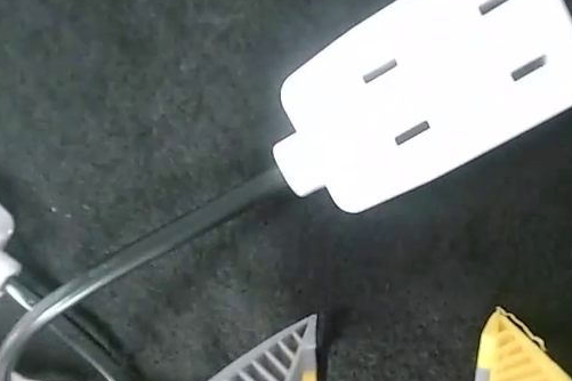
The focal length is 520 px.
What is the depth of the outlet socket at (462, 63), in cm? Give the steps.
True span ≈ 5.7 cm
Edge pixels: (276, 162), (566, 9)
Span in the image = √((566 − 276)² + (162 − 9)²) = 328 px
Depth = focal length × true span / span in the image = 520 × 5.7 / 328 = 9.0 cm
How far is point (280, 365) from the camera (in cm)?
10.6
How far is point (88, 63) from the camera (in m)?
0.122
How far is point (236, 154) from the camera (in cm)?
12.2
